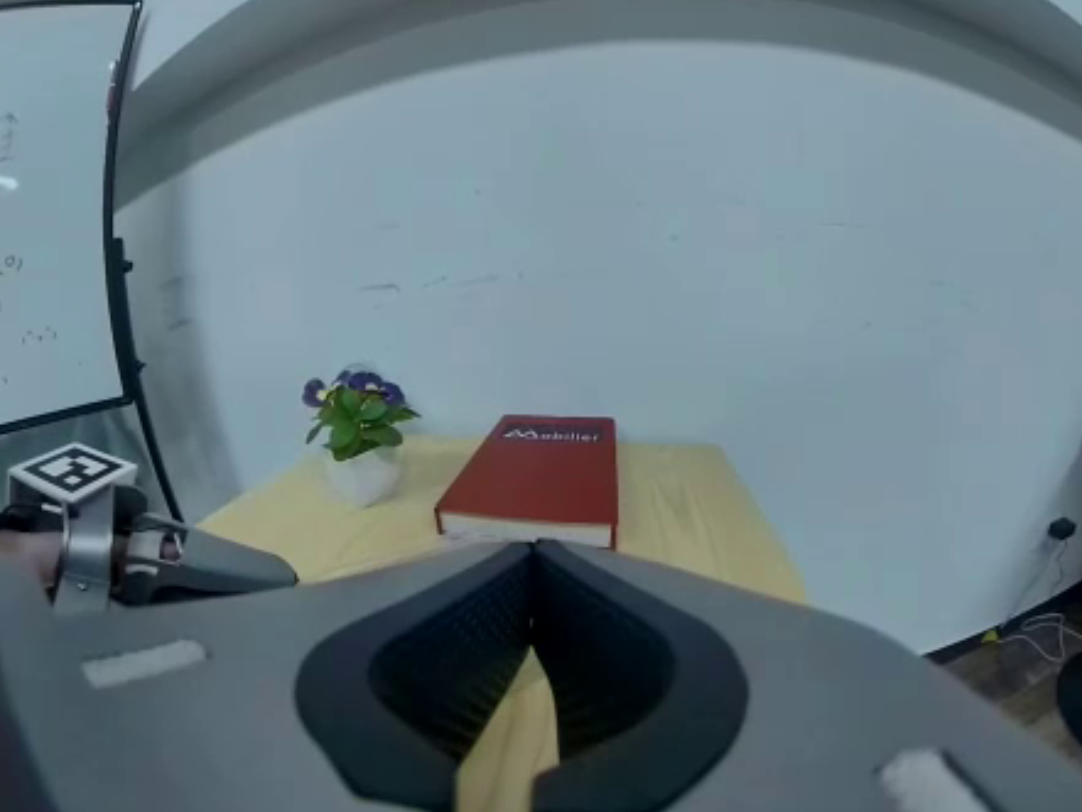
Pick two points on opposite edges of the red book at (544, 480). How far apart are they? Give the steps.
True size ≈ 16.5 cm
Edges: (456, 477), (618, 483)
Size in the image = √((618 - 456)² + (483 - 477)²) = 162 px
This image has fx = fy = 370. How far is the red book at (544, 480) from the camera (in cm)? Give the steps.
Depth = focal length × true size / size in the image = 370 × 16.5 / 162 = 37.7 cm
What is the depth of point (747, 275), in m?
0.449
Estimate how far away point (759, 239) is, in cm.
43.7
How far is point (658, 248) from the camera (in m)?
0.466
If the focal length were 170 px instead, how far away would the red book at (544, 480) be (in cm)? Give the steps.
Depth = focal length × true size / size in the image = 170 × 16.5 / 162 = 17.3 cm
